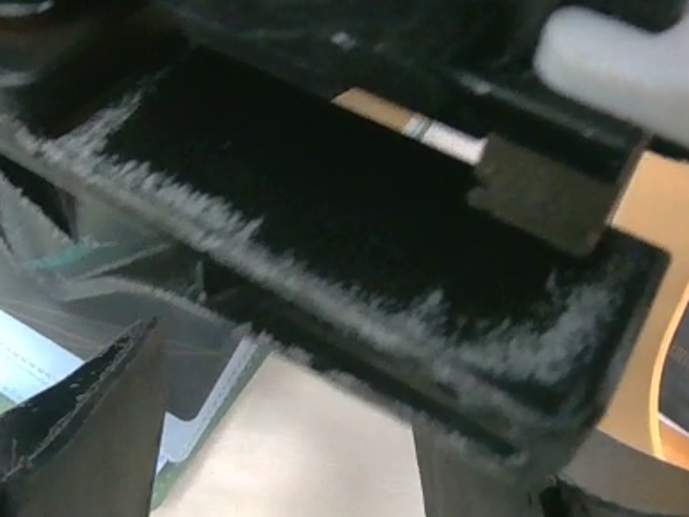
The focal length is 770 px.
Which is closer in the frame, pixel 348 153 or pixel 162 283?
pixel 348 153

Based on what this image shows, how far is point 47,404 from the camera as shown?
0.10m

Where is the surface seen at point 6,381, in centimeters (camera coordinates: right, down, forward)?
(-7.9, 2.9, 17.5)

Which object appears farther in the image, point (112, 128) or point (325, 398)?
point (325, 398)

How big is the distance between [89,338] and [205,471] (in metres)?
0.04

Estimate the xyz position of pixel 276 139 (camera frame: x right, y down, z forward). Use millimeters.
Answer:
(-6, -10, 67)

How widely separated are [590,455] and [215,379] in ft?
0.38

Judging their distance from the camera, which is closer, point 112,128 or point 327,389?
point 112,128

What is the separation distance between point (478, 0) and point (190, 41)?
0.115 ft

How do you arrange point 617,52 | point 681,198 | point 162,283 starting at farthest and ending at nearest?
1. point 681,198
2. point 162,283
3. point 617,52

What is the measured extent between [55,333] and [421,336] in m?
0.14

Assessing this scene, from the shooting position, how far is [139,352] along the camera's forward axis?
0.399 ft

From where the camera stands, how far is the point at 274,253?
2.37 inches

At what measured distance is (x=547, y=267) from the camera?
0.06 meters

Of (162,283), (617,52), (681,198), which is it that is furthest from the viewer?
(681,198)

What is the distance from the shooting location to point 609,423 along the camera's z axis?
0.18 metres

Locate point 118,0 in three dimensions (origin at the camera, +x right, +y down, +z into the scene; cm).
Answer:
(-2.0, -2.3, 6.7)

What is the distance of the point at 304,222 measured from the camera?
2.44 inches

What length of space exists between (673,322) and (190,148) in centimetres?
14.3

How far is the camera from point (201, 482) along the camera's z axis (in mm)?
192

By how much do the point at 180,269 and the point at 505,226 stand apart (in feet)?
0.15

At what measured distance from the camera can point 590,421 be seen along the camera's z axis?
0.184ft

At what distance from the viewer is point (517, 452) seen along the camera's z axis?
0.06 meters
